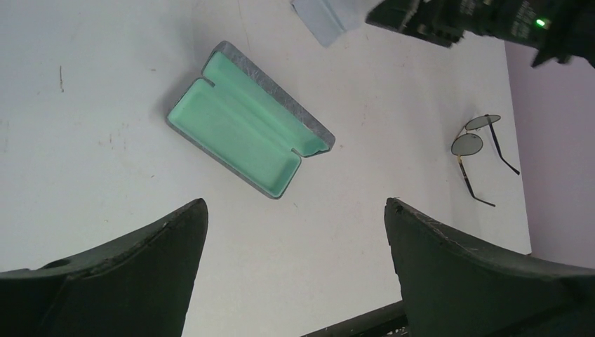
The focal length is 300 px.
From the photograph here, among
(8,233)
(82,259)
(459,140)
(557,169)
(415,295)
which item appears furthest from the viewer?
(557,169)

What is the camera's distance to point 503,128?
681 millimetres

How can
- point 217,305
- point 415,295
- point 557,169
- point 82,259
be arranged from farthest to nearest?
1. point 557,169
2. point 217,305
3. point 415,295
4. point 82,259

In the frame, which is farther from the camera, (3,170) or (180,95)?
(180,95)

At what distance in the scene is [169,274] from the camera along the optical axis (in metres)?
0.104

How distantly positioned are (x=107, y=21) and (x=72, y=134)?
0.127 m

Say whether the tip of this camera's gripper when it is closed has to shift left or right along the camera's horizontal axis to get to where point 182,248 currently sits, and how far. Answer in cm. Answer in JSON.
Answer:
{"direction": "left", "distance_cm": 4.3}

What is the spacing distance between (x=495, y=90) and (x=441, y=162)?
0.886 feet

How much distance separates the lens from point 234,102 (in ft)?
1.197

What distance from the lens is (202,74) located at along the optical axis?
0.342 m

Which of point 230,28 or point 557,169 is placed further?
point 557,169

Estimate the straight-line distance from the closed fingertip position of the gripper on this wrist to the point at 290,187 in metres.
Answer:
0.254

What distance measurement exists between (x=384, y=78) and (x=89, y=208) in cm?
45.4

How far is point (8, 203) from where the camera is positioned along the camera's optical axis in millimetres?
265

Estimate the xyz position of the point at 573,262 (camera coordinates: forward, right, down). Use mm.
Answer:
(671, 617, 210)

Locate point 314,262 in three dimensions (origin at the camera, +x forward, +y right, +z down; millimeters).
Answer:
(410, 21, 127)

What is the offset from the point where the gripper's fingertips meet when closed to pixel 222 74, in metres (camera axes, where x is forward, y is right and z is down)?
(0.175, -0.082, -0.120)

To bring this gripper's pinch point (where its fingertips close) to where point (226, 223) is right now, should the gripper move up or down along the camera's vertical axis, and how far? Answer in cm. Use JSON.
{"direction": "down", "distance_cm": 4.6}

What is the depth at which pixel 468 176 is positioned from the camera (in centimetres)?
59.9

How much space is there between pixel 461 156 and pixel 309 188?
0.334 metres

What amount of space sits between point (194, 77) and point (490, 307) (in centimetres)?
36.2

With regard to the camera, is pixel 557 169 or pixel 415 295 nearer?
pixel 415 295

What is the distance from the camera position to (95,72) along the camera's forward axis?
30.7 cm

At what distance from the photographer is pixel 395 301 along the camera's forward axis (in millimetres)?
474

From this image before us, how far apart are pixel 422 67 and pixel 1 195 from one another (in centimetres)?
61.5

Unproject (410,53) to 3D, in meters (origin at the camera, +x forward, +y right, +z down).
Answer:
(0.550, 0.205, -0.212)

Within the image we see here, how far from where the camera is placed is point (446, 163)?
56.9 centimetres
